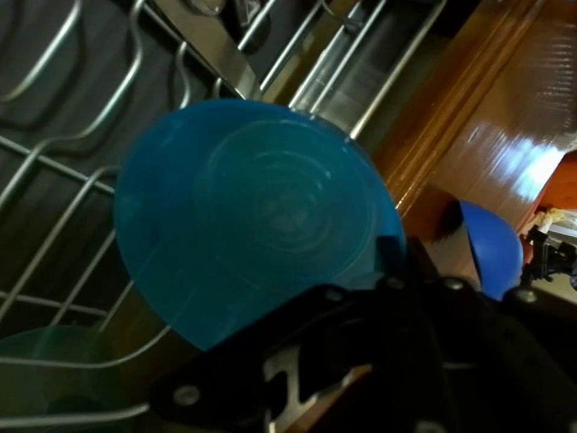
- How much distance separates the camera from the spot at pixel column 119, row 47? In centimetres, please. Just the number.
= 23.7
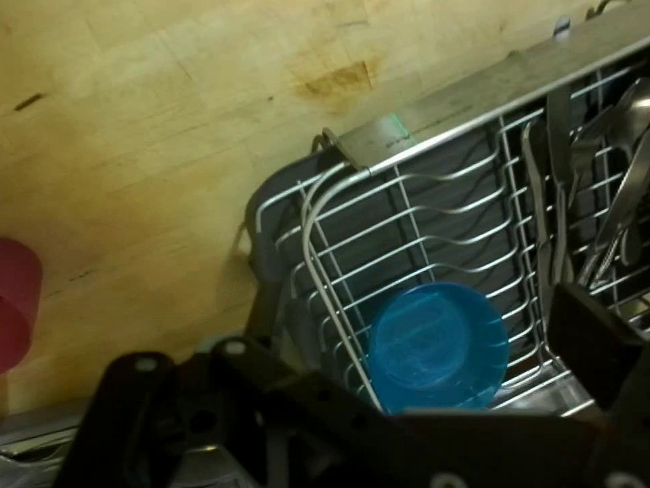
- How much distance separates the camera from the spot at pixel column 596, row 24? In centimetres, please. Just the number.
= 35.3
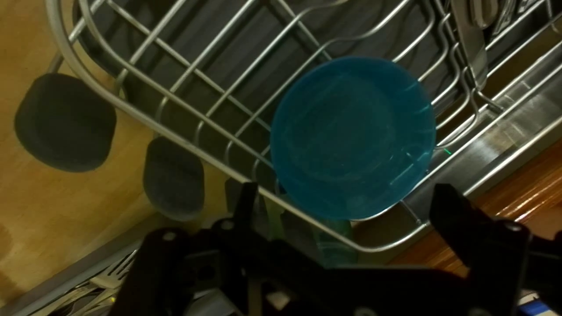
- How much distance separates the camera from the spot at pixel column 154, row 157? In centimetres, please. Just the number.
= 18.1
